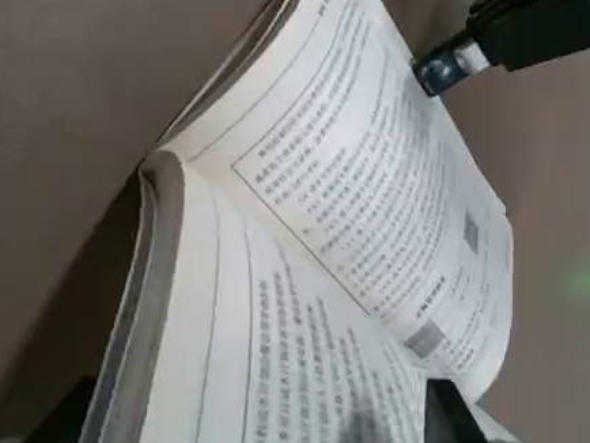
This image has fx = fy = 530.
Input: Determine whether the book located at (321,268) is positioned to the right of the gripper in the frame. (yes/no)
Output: yes
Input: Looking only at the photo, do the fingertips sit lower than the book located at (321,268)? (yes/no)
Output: yes
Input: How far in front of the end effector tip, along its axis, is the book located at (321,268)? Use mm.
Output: 74 millimetres
